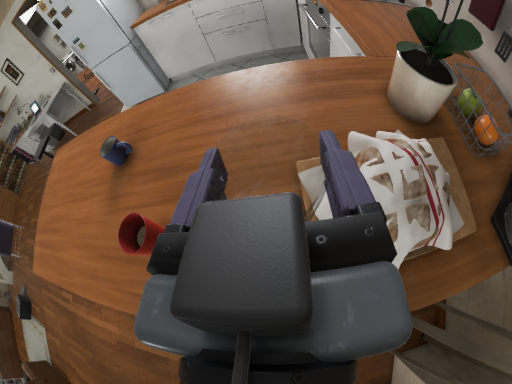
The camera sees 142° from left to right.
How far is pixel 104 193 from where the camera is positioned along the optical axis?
0.496 meters

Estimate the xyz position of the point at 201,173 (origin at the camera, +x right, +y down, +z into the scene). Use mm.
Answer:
(-35, -12, 129)

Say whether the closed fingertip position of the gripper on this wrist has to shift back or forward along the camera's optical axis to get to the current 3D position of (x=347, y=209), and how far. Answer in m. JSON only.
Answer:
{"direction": "back", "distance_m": 0.069}

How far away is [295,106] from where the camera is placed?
0.442 m

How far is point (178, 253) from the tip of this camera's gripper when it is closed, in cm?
10.5

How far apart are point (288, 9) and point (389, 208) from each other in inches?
79.18

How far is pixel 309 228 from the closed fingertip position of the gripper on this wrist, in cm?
9.4

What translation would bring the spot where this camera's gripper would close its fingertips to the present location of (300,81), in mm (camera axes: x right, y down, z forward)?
(102, -253, 313)

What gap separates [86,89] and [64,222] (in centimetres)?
338.9

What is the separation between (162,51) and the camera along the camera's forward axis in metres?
1.655

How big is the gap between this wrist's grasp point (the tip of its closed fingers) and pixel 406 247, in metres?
0.232

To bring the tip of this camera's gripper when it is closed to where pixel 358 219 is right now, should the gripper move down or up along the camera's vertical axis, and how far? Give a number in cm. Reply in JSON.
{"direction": "down", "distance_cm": 3.9}

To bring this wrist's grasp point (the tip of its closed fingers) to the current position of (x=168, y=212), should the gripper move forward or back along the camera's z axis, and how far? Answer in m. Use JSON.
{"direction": "forward", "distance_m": 0.265}

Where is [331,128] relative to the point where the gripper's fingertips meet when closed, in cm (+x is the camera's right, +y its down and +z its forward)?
(14.8, -10.5, 24.7)

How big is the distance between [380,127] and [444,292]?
36.5 centimetres

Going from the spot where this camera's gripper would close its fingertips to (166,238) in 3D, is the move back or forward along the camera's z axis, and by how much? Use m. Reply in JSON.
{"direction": "back", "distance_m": 0.073}

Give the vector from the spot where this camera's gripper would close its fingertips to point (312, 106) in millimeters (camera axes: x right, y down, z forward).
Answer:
(118, -166, 277)

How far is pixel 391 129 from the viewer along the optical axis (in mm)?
370

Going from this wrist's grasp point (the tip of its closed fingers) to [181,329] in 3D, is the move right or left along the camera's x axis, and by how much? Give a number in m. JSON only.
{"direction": "left", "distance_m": 0.034}

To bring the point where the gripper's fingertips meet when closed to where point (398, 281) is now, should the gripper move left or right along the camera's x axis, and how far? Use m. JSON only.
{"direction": "right", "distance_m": 0.032}
